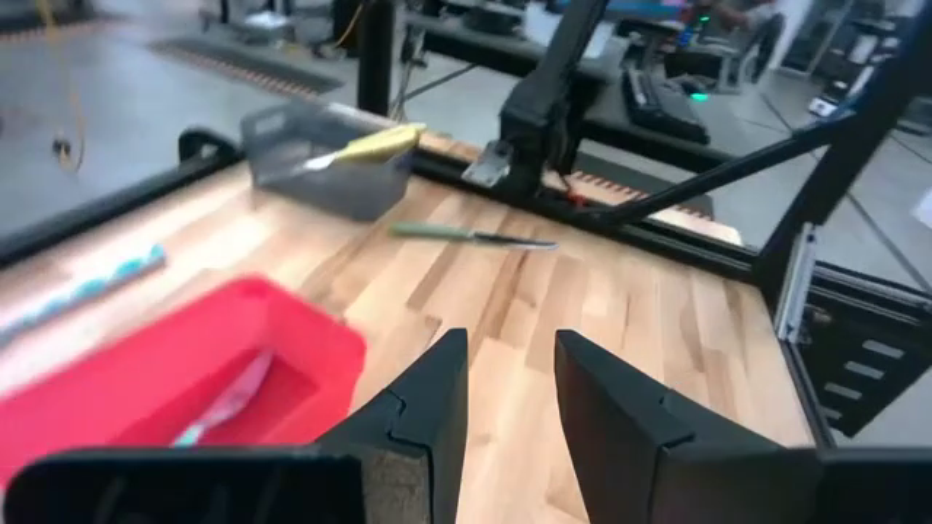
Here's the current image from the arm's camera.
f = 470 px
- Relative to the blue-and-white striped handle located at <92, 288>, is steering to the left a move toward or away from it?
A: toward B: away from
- A
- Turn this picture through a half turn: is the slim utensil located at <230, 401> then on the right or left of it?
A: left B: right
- B
